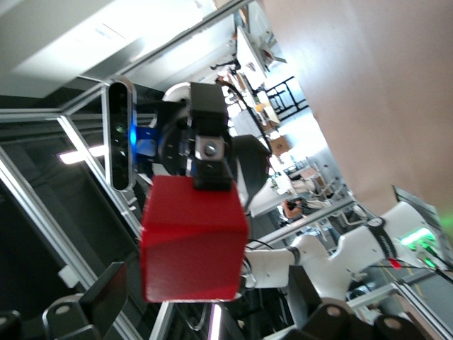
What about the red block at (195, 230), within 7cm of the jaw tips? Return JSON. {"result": true}
